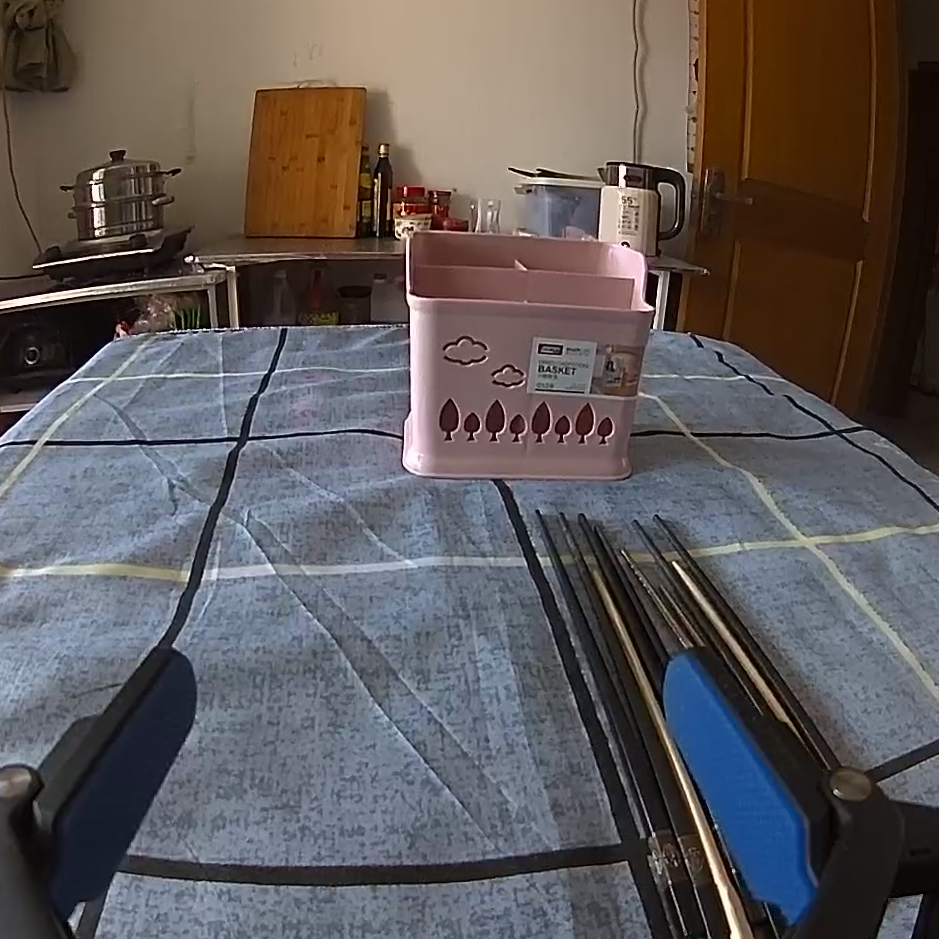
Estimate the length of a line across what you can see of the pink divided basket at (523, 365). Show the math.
Actual span ≈ 13.9 cm
Edge pixels: (410, 355), (644, 358)
Apparent span = sqrt((644 - 410)^2 + (358 - 355)^2) = 234 px
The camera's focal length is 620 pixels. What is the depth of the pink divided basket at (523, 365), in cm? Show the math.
Distance from the camera = focal length * actual span / apparent span = 620 * 13.9 / 234 = 36.8 cm
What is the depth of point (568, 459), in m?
0.38
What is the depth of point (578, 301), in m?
0.37
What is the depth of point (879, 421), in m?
2.50
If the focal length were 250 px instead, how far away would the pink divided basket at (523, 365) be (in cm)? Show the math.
Distance from the camera = focal length * actual span / apparent span = 250 * 13.9 / 234 = 14.9 cm
